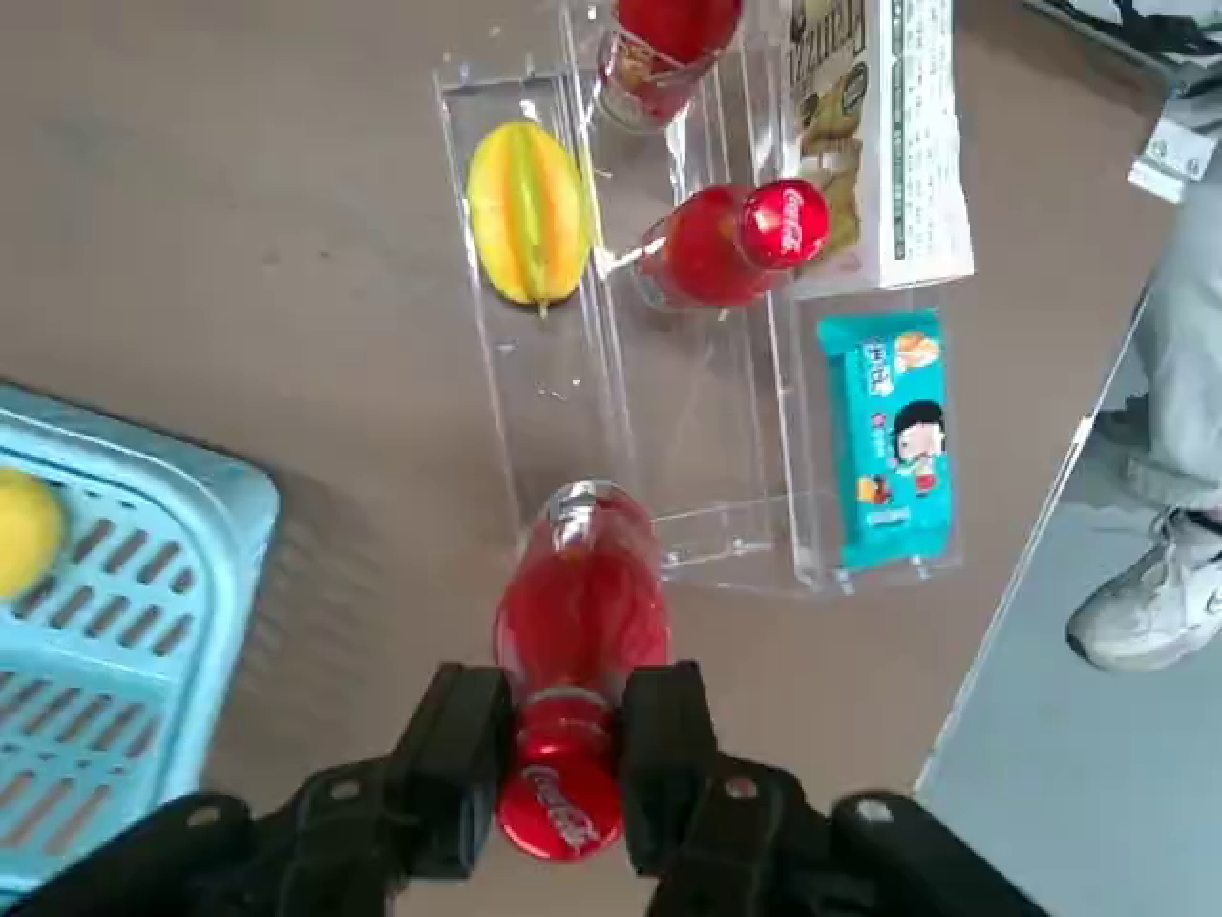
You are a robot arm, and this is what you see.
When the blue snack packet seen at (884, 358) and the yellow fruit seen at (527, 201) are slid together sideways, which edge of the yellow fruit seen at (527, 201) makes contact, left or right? right
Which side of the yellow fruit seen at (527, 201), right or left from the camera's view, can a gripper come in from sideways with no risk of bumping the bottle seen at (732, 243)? left
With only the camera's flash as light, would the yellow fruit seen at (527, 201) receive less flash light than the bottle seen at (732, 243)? yes
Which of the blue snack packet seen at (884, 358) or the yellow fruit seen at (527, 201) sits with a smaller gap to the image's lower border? the blue snack packet
